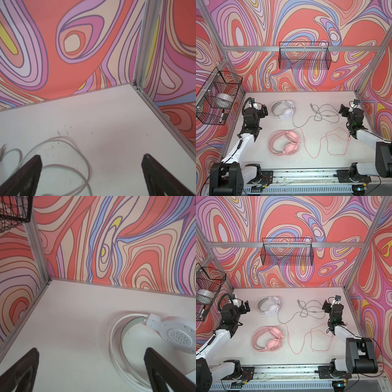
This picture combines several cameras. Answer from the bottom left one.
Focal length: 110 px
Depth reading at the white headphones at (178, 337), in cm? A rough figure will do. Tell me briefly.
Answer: Estimated at 28 centimetres.
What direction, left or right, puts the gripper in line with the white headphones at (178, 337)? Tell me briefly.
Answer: From what I can see, right.
